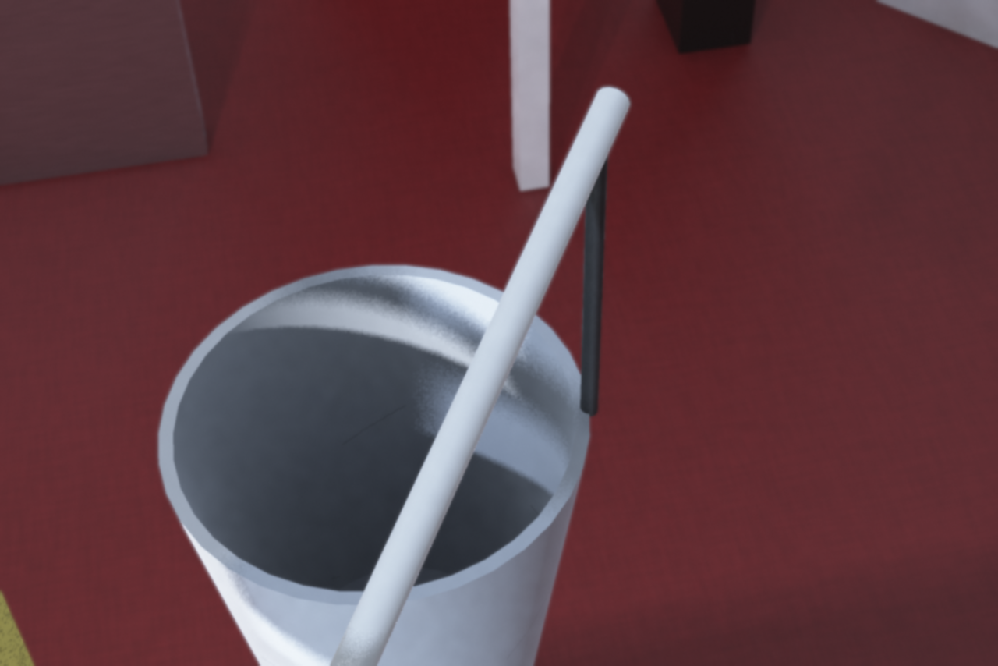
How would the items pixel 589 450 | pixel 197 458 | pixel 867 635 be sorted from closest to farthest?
pixel 197 458, pixel 867 635, pixel 589 450

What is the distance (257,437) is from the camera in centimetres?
37.6

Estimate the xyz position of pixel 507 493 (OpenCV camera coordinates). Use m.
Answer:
(0.002, 0.039, 0.393)

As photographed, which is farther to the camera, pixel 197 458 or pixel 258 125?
pixel 258 125

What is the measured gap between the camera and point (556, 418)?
13.99 inches

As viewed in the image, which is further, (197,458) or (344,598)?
(197,458)

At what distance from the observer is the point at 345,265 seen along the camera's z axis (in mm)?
1993

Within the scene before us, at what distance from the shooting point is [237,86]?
222.2 centimetres

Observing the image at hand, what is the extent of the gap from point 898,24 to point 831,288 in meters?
0.527

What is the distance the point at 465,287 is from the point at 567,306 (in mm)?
1580

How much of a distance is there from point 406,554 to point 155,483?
1.590 meters

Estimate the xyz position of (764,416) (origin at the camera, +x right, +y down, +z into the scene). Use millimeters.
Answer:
(297, 93, 1824)

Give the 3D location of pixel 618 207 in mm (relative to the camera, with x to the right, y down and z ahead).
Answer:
(151, -157, 2050)

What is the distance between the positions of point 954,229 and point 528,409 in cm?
174.0

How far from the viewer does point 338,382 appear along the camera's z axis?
0.384 meters

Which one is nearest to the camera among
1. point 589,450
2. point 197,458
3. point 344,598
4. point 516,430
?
point 344,598

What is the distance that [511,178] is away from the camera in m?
2.089

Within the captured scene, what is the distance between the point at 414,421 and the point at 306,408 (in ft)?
0.089

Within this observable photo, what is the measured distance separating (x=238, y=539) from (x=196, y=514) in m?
0.038

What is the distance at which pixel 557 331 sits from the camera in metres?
1.914

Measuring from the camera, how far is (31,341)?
1.922 m

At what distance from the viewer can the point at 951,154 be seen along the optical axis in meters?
2.102
